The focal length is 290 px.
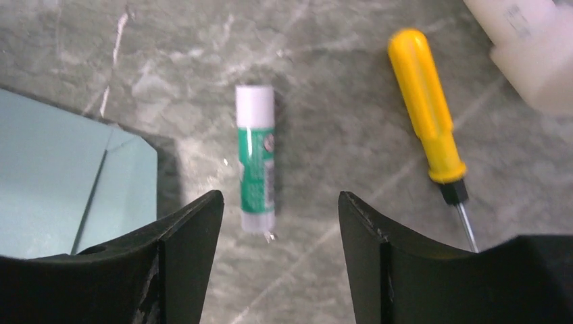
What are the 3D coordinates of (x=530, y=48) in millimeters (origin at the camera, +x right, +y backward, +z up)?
(108, -131, 51)

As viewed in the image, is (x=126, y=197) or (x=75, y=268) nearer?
(x=75, y=268)

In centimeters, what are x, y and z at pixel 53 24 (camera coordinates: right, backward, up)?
(-12.8, -15.6, 7.3)

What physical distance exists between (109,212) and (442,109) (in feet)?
0.662

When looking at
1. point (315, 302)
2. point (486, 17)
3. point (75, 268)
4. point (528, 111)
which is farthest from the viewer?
point (315, 302)

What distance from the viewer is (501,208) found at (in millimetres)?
181

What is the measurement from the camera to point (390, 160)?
174 mm

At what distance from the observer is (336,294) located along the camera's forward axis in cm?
19.9

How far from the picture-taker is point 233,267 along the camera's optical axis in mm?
194

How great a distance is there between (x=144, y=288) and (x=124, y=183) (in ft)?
0.404

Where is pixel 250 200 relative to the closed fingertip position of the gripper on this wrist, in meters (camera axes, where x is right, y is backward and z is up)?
(-0.017, -0.013, -0.003)

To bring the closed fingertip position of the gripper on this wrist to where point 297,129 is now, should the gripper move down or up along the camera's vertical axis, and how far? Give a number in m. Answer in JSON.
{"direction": "up", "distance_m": 0.037}

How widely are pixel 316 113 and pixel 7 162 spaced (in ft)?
0.613

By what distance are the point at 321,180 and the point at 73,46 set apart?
0.516 feet

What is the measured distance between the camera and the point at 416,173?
0.176 meters

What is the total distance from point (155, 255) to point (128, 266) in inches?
0.51

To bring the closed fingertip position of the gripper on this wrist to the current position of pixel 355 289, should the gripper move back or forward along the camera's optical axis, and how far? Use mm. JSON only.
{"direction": "back", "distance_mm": 39}

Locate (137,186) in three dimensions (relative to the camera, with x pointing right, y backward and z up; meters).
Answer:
(-0.092, -0.174, -0.016)

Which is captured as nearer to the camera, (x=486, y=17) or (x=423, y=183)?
(x=486, y=17)

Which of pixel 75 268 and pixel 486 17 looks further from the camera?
pixel 486 17

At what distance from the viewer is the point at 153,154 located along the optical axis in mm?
163

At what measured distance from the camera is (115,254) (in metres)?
0.068

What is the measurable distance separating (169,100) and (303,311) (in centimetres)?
16.4

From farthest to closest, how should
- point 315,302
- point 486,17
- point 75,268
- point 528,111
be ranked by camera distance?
point 315,302 → point 528,111 → point 486,17 → point 75,268

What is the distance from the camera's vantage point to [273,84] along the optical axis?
0.534 feet

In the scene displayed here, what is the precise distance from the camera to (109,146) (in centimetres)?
16.9

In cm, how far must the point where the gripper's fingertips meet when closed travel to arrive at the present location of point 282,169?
3.0
